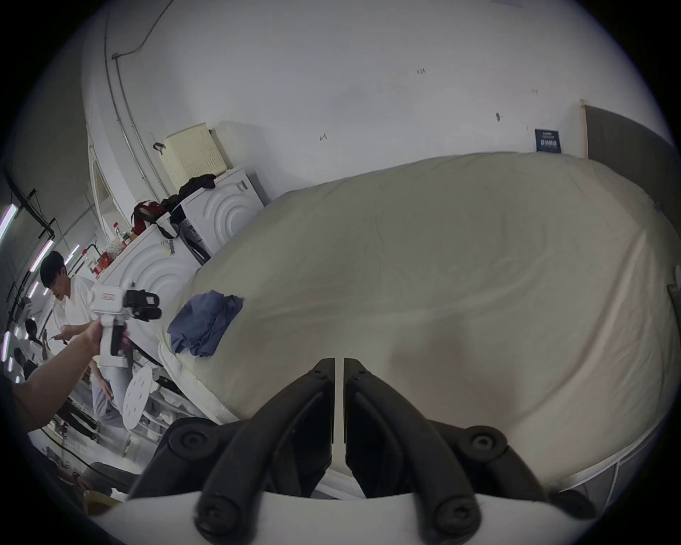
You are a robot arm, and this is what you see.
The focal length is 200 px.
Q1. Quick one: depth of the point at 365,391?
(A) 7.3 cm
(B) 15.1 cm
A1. A

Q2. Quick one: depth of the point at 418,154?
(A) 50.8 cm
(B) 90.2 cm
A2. B

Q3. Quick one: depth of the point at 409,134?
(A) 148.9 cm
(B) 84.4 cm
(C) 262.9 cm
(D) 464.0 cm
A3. B

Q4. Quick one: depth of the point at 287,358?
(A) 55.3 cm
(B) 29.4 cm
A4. B

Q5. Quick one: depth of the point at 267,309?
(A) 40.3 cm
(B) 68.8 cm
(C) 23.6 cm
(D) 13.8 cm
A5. A

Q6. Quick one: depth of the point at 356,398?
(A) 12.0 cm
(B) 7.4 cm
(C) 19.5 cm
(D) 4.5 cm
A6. B

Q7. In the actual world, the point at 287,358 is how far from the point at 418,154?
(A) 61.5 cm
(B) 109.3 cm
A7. B

